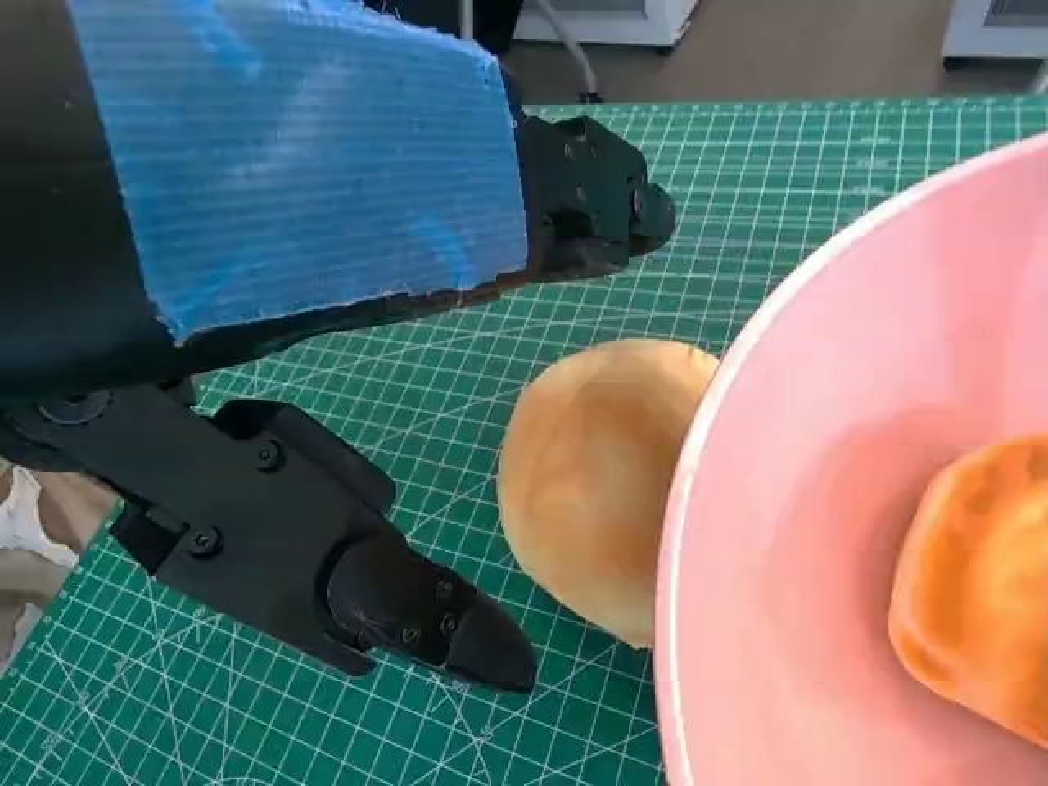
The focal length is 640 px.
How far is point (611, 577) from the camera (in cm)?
15.2
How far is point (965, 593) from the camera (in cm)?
11.8
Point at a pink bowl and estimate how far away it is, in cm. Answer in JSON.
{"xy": [896, 356], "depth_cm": 14.3}
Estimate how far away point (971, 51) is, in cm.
117.2
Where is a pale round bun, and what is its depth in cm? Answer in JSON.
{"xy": [598, 426], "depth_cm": 15.4}
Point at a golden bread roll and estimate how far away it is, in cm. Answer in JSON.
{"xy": [970, 593], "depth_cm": 11.7}
